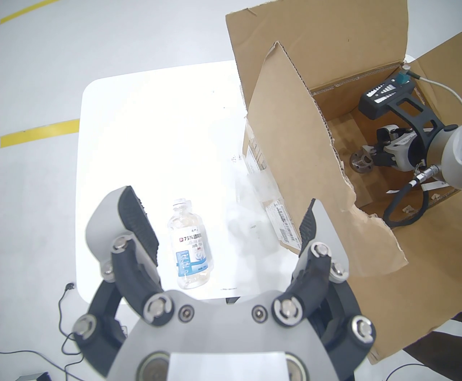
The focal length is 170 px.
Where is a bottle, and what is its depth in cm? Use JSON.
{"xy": [183, 226], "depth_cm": 34.6}
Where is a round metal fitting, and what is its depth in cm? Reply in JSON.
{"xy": [258, 311], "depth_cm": 6.2}
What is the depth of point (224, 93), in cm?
45.2
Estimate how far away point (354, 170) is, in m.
0.41
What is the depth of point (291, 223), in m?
0.25
